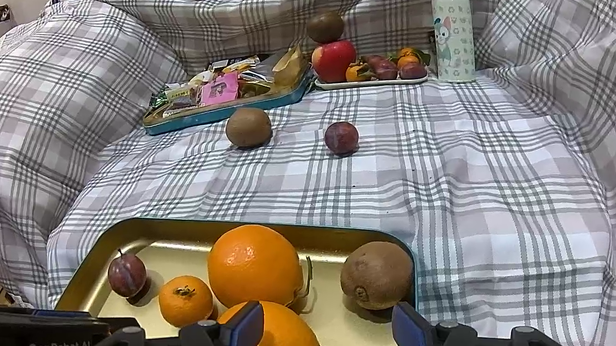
If the plum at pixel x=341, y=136 and the big orange at pixel x=251, y=264 were towed in a line straight toward the camera, would the plum be in front?

no

Suppose a robot labels objects in order along a horizontal pass, and the kiwi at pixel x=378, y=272 gets a later label than the big orange at pixel x=251, y=264. Did it start at the left or right?

left

If the arm must approach the kiwi from the side without crossing over the big orange at pixel x=251, y=264 in the image, should it come from the right or left?

right

Suppose a radar at the camera lens pinged once. Would the echo off the kiwi arrive after the echo off the plum?

no

If a printer prints this photo starting from its top edge, which of the kiwi or the plum gets printed first?

the plum

